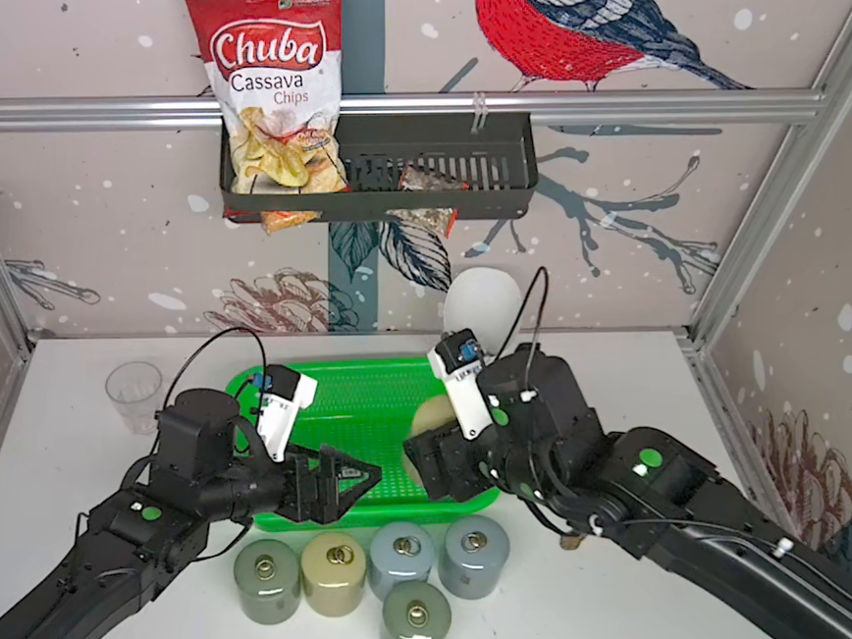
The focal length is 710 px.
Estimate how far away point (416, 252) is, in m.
1.178
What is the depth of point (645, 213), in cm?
112.8
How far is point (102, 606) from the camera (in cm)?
51.8
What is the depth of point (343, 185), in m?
0.898
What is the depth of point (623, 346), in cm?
121.7
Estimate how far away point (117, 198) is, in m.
1.087
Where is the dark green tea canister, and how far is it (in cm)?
(267, 571), 84.7 cm
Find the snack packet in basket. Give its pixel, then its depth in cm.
(412, 179), 92.5 cm
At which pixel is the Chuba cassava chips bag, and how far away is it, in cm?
(287, 136), 88.0 cm
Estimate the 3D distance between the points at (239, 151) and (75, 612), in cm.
60.5
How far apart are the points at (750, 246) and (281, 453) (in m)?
0.874
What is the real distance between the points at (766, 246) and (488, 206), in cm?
49.5
